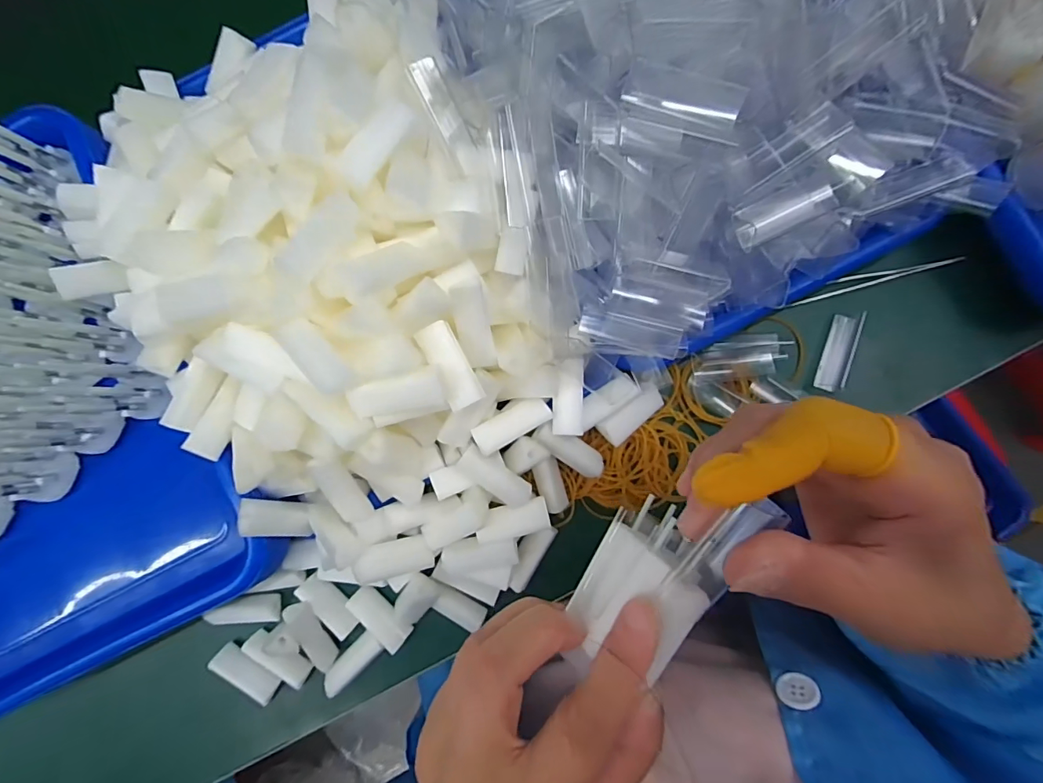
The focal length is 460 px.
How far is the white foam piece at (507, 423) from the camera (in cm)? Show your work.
Edges: (475, 444), (545, 402)
Physical size ≈ 4.8 cm
Apparent size = √((545 − 475)² + (444 − 402)²) = 82 px
Depth = focal length × physical size ÷ apparent size = 460 × 4.8 ÷ 82 = 26.9 cm
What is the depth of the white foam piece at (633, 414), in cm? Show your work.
Edges: (604, 437), (658, 389)
Physical size ≈ 4.7 cm
Apparent size = √((658 − 604)² + (437 − 389)²) = 72 px
Depth = focal length × physical size ÷ apparent size = 460 × 4.7 ÷ 72 = 30.0 cm
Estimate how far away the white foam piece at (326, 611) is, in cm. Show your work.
Edges: (305, 580), (353, 630)
Physical size ≈ 4.6 cm
Apparent size = √((353 − 305)² + (630 − 580)²) = 69 px
Depth = focal length × physical size ÷ apparent size = 460 × 4.6 ÷ 69 = 30.7 cm
